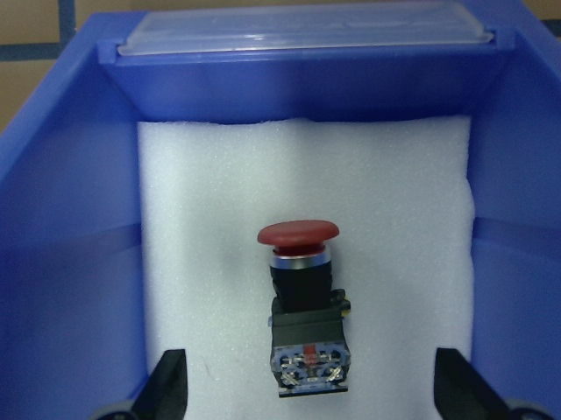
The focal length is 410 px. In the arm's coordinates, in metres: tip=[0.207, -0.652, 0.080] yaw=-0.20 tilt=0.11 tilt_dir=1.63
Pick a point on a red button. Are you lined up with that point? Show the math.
Red button: at (302, 305)
Spot straight below the gripper: (312, 336)
Offset right in the picture: about -0.004 m
Offset up in the picture: about 0.014 m
Picture right, in the arm's axes = (cos(yaw), sin(yaw)) = (cos(-0.20), sin(-0.20)) = (0.980, -0.199)
Picture up, in the arm's axes = (-sin(yaw), cos(yaw)) = (0.199, 0.980)
Move = offset right * picture right + offset up * picture up = -0.004 * (0.980, -0.199) + 0.014 * (0.199, 0.980) = (-0.001, 0.015) m
Goal = tip + move = (0.207, -0.652) + (-0.001, 0.015) = (0.206, -0.637) m
Distance to move = sqrt((-0.001)^2 + 0.015^2) = 0.015 m
Lined up (within 0.02 m)? 0.015 < 0.02, so yes
